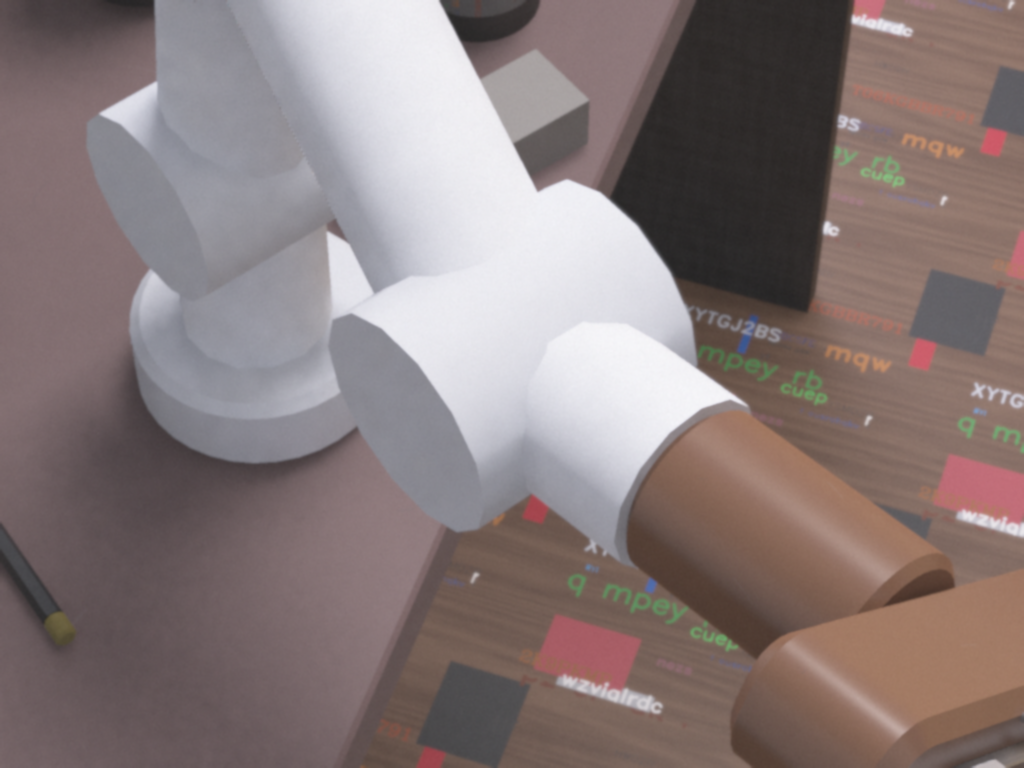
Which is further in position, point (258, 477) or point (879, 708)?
point (258, 477)

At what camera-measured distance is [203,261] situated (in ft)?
3.133

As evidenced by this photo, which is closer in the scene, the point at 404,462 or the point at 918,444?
the point at 404,462

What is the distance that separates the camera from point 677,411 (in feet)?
2.534

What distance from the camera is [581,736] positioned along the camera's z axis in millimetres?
1702

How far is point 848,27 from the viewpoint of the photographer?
1.696 meters

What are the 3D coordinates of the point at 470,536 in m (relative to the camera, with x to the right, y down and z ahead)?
(-0.026, 0.095, 1.789)

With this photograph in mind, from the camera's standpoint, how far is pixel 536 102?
1133 millimetres

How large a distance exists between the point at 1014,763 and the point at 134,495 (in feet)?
1.432

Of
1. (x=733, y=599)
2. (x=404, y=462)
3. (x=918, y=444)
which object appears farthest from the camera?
(x=918, y=444)

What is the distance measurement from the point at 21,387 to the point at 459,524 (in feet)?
1.030

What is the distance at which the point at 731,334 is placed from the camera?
1887 millimetres

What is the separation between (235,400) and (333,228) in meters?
0.120

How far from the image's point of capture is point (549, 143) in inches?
44.73

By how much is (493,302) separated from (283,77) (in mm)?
94

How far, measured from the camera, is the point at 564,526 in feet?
5.885

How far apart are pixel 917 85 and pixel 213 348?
42.47 inches

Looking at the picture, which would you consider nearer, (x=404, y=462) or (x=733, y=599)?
(x=733, y=599)

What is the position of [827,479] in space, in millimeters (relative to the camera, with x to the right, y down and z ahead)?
(84, 25, 762)

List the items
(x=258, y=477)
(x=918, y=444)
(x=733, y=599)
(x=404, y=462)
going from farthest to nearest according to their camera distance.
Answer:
1. (x=918, y=444)
2. (x=258, y=477)
3. (x=404, y=462)
4. (x=733, y=599)

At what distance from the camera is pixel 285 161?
95.4 cm

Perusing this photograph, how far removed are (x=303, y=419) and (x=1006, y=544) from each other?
33.27 inches

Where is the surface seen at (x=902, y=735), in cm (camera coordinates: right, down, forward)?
(9.1, 8.2, 67.0)
